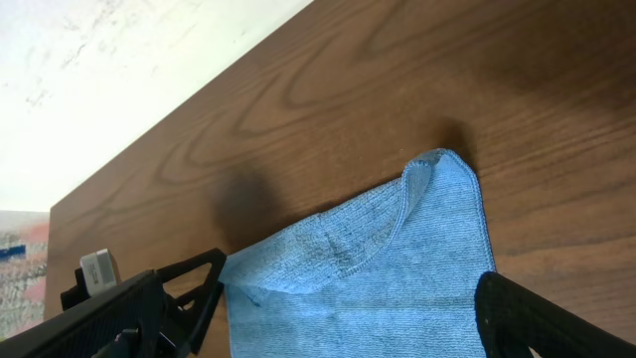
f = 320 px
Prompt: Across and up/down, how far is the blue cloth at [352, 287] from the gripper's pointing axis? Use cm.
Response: right: 3 centimeters, down: 15 centimeters

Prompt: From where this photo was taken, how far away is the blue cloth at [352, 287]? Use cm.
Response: about 30 centimeters

